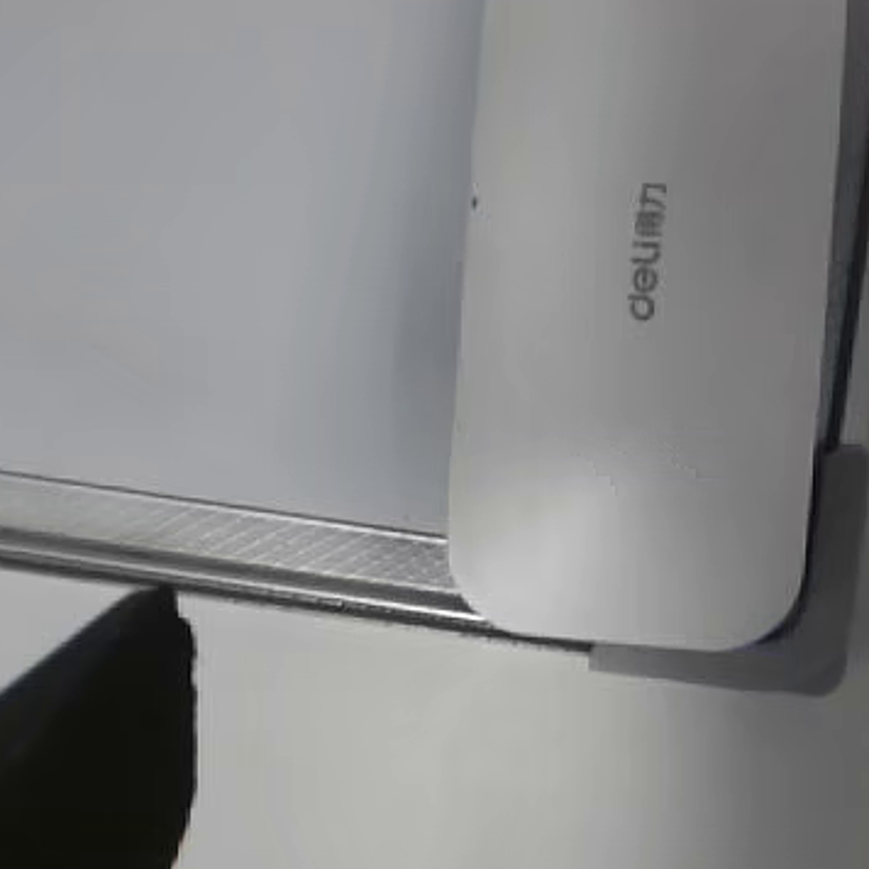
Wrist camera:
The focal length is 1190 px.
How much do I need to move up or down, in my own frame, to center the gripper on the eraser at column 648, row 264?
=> 0.6 cm up.
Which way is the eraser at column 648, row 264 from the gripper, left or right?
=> Right.
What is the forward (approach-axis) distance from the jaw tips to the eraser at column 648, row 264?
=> 11.4 cm.
